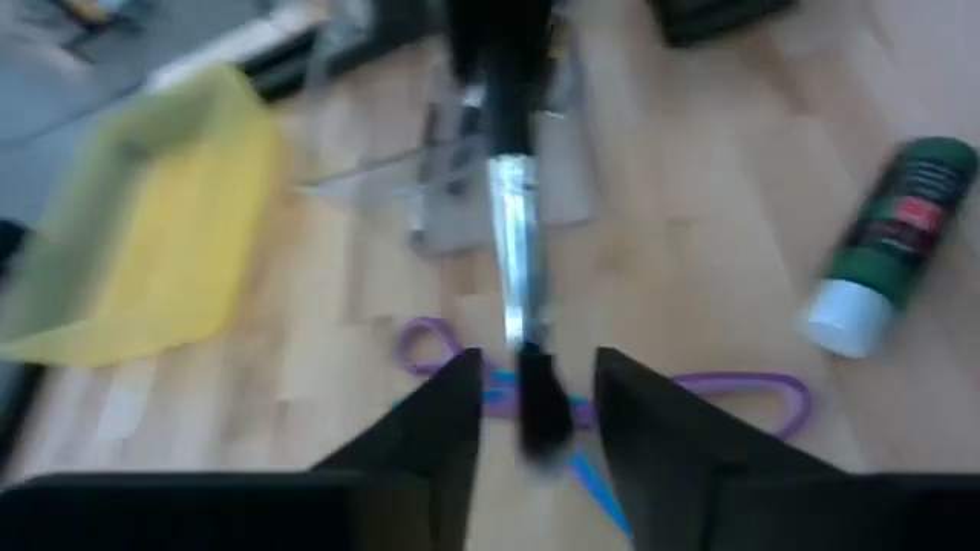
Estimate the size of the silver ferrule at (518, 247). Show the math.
Physical span ~ 4.1 cm
Endpoints: (511, 156), (526, 340)
Apparent span = sqrt((526 - 511)**2 + (340 - 156)**2) = 185 px
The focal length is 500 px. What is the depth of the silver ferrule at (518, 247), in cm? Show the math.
Depth = focal length * physical span / apparent span = 500 * 4.1 / 185 = 11.1 cm
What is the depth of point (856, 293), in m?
0.196
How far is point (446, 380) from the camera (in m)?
0.088
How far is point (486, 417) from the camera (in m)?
0.262
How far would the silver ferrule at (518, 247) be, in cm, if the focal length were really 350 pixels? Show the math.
Depth = focal length * physical span / apparent span = 350 * 4.1 / 185 = 7.8 cm
